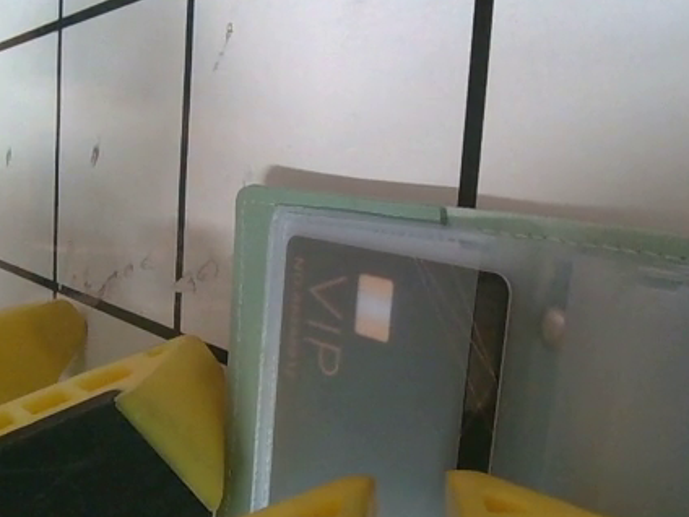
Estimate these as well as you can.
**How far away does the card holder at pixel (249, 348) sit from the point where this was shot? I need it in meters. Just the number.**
0.147

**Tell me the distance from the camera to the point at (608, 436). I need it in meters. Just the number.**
0.088

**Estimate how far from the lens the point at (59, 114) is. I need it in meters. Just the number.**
0.254

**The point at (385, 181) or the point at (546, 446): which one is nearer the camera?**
point at (546, 446)

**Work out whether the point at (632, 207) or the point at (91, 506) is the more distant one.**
point at (91, 506)

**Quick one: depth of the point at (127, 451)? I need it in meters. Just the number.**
0.127

